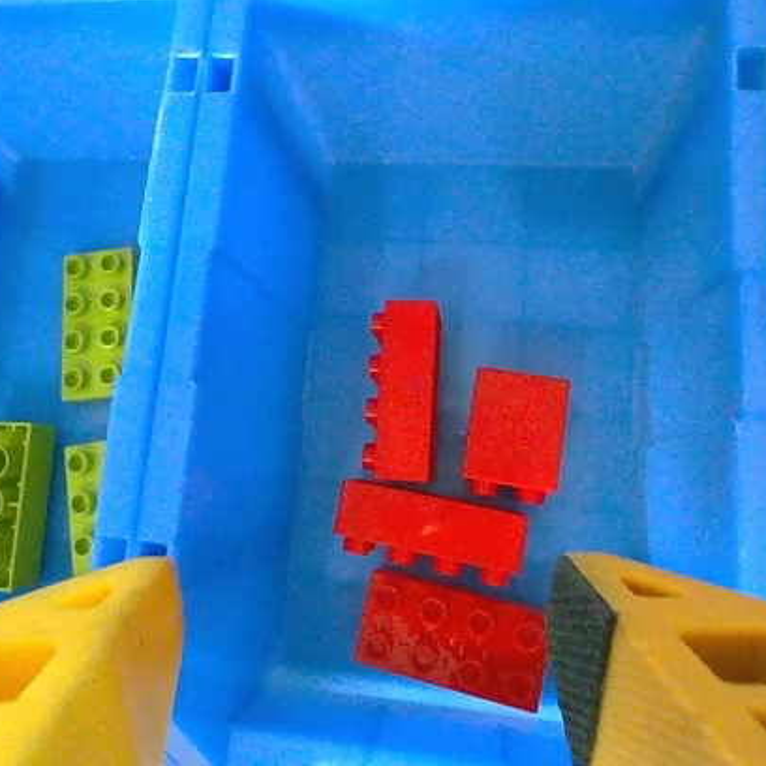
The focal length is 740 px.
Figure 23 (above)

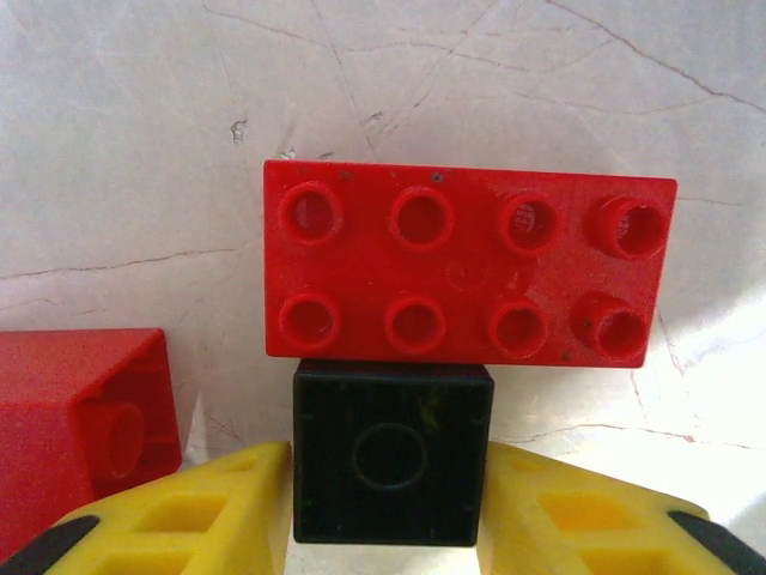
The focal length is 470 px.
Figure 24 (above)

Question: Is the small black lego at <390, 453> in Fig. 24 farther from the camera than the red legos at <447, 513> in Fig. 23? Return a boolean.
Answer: False

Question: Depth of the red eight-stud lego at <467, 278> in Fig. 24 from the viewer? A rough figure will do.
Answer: 3 in.

